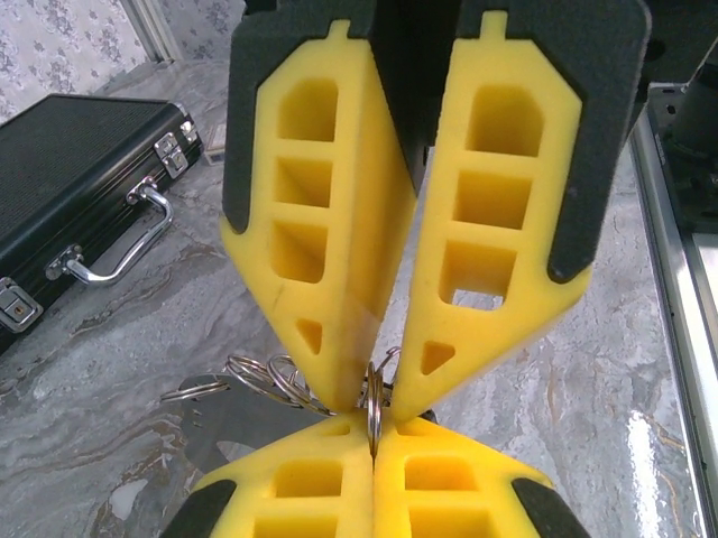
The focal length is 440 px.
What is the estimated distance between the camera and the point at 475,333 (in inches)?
2.67

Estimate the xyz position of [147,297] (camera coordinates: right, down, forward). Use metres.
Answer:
(-0.175, 0.023, 0.354)

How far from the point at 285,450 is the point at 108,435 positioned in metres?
0.264

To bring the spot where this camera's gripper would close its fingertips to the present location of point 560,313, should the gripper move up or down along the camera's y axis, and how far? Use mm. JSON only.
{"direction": "up", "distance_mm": 29}

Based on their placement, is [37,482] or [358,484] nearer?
[358,484]

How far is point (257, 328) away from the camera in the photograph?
0.316 meters

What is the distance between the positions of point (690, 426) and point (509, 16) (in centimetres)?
25.4

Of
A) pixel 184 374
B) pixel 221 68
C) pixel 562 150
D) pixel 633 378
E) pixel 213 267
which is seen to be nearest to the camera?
pixel 562 150

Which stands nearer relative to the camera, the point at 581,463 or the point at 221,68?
the point at 581,463

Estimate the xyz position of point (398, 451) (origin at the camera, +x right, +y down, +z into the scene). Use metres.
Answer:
(0.006, 0.030, 0.072)

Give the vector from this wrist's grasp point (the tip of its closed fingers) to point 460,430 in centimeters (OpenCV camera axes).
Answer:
(5.3, 5.5, 15.3)

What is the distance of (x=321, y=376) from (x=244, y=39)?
0.061m

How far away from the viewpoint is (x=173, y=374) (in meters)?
0.300

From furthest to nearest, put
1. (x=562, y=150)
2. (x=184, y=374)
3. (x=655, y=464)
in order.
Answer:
(x=184, y=374), (x=655, y=464), (x=562, y=150)

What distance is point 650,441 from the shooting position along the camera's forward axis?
228mm

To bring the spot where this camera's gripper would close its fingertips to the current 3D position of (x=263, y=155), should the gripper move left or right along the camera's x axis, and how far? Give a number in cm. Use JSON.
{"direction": "left", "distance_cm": 1.9}

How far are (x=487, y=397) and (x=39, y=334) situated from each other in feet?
1.120

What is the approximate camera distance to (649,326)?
271 millimetres

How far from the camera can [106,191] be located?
381 mm

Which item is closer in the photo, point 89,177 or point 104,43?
point 89,177

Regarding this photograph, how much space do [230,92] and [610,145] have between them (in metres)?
0.062

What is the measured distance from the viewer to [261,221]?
78 mm

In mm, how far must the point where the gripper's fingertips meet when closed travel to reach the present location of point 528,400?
188

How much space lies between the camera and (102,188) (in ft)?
1.243

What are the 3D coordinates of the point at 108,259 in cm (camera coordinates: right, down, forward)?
(-22.9, -0.9, 39.1)

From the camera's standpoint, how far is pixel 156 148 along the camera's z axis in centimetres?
41.9

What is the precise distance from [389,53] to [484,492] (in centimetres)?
7.5
